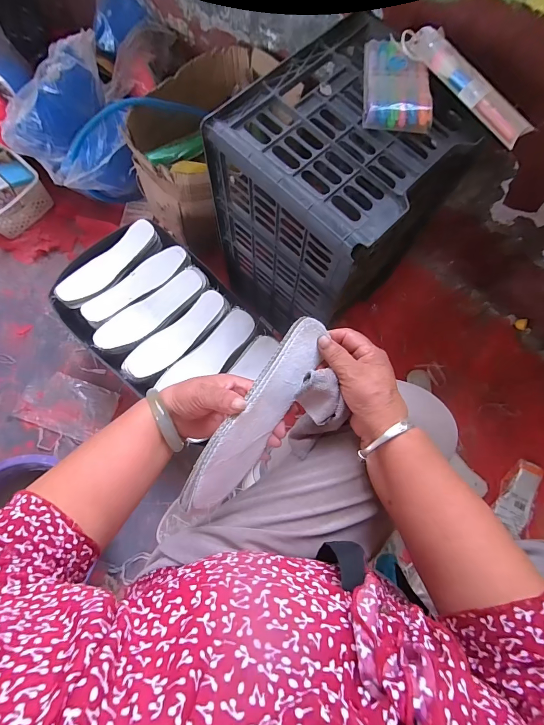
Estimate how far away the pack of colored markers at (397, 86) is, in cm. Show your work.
Endpoints: (394, 40), (394, 132)
Real size ~ 12.3 cm
Size in the image = 132 - 40 = 92 px
Focal length ~ 340 px
Distance = focal length * real size / size in the image = 340 * 12.3 / 92 = 45.5 cm
